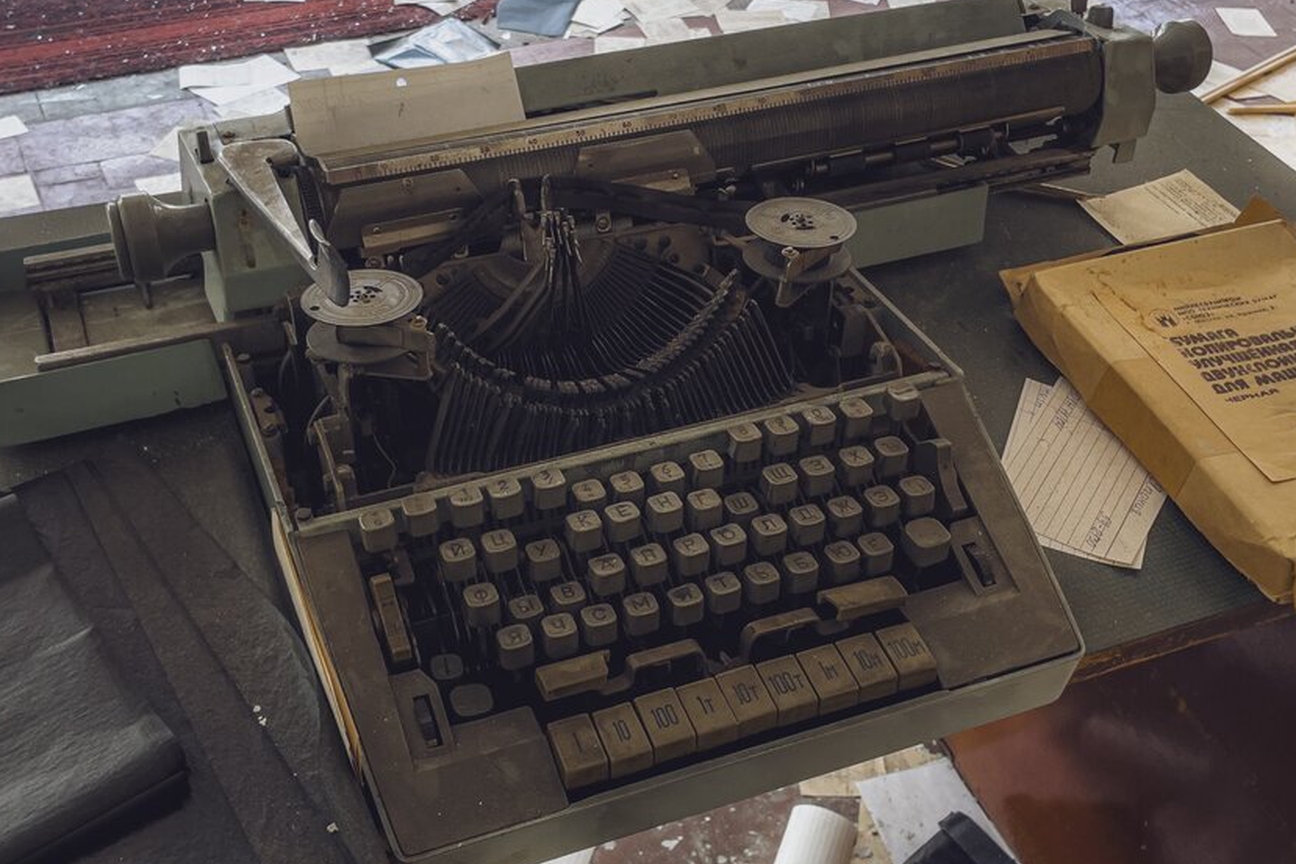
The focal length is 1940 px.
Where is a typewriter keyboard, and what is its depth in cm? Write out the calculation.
Location: (679, 583)
Endpoints: (380, 644), (977, 527)
Span in the image = √((977 − 380)² + (644 − 527)²) = 608 px
Physical span ≈ 29.2 cm
Depth = focal length × physical span ÷ span in the image = 1940 × 29.2 ÷ 608 = 93.2 cm
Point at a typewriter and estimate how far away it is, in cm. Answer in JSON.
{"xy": [608, 397], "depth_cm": 101.8}
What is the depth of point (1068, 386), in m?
1.11
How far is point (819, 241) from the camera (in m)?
1.01
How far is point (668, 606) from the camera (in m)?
0.94
